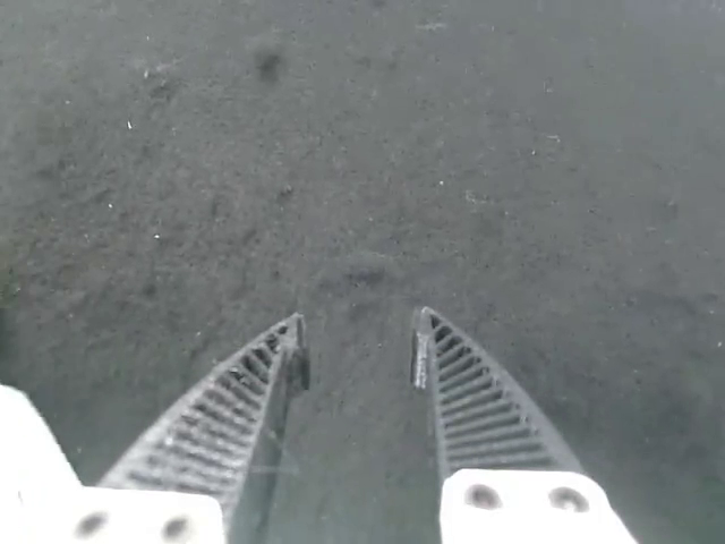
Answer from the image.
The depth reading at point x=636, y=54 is 26 cm.
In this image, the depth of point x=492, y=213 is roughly 22 cm.
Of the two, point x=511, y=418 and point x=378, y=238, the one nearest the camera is point x=511, y=418.
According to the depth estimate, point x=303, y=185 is 22 cm from the camera.
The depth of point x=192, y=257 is 21 cm.
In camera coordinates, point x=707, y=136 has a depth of 24 cm.
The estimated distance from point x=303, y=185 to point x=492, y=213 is 8 cm.
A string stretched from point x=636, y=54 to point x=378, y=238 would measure 17 cm.
